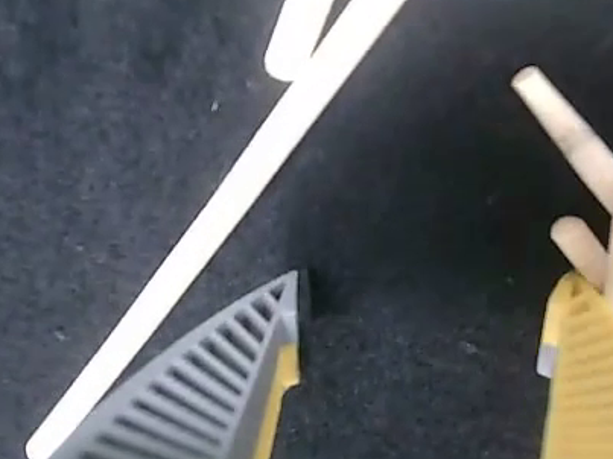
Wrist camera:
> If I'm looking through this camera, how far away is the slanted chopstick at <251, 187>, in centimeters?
It's about 11.2 cm away.
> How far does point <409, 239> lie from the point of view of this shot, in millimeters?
It's 115 mm away.
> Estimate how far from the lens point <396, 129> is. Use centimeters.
Close to 10.4 cm.
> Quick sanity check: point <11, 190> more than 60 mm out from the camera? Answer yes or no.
yes
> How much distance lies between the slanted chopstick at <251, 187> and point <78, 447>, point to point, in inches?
Roughly 1.8 in.
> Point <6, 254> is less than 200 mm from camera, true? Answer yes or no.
yes
